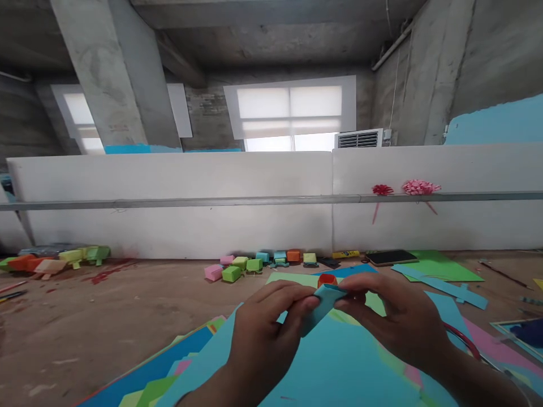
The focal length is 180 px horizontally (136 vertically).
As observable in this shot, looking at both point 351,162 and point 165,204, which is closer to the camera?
point 351,162

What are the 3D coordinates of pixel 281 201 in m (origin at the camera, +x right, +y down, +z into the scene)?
(0.037, -0.009, 0.603)

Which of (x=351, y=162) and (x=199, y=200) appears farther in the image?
(x=199, y=200)

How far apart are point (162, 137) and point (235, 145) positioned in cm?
172.1

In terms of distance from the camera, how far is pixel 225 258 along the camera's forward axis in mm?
629

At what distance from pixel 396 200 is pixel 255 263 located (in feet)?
1.760

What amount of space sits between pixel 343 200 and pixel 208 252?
549mm

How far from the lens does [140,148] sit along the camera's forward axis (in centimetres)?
199.8

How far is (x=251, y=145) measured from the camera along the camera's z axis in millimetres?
3414

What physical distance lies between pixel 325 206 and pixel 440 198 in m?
0.384

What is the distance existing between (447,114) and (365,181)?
1858 mm

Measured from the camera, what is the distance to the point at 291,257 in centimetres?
60.4

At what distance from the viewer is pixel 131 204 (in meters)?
0.704

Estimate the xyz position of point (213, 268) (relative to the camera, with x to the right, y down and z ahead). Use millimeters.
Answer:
(-170, 260, 576)

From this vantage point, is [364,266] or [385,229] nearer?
[364,266]

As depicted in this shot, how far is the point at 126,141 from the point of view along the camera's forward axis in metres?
2.114

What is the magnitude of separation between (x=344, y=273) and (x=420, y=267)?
24.8 cm

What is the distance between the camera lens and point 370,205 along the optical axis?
606 mm

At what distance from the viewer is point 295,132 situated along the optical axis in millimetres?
3534

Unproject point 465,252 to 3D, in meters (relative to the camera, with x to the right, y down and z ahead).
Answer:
(0.736, 0.245, 0.586)

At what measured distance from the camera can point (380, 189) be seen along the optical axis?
563mm
